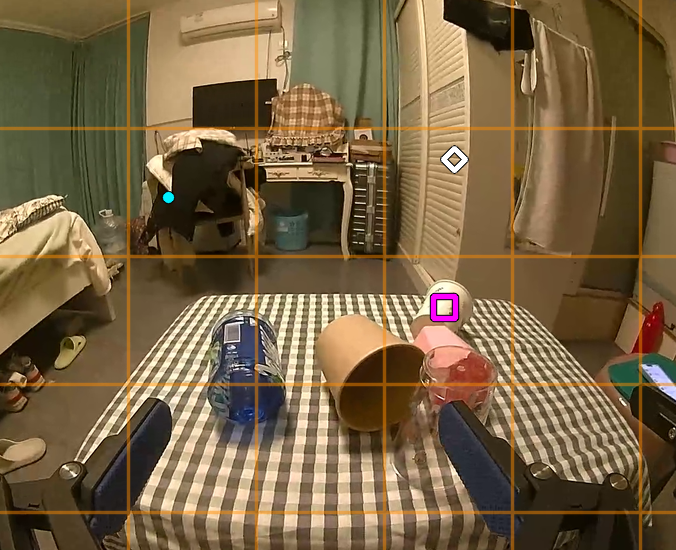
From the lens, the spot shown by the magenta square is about 0.4 meters away.
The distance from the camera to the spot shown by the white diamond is 1.4 meters.
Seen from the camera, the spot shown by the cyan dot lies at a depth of 1.5 meters.
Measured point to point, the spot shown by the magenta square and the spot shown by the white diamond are 1.2 meters apart.
